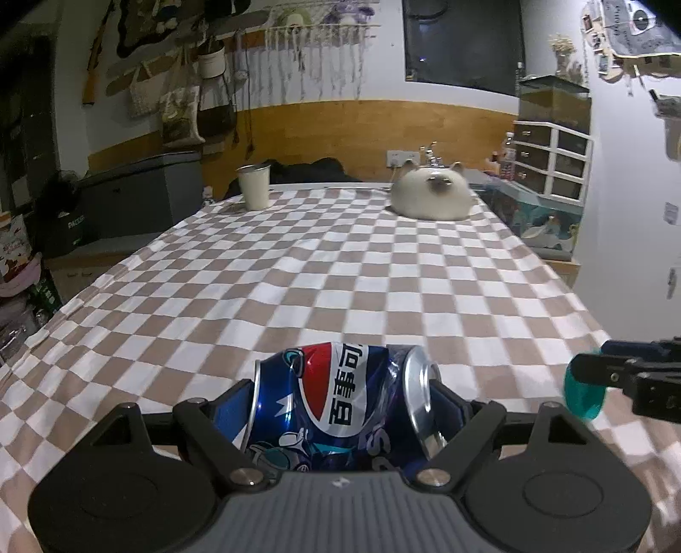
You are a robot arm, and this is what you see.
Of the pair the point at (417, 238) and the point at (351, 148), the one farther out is the point at (351, 148).
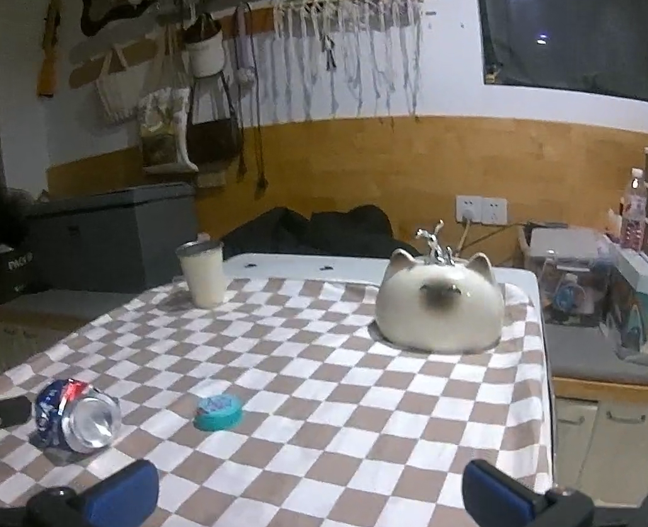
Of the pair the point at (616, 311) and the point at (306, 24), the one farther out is the point at (306, 24).
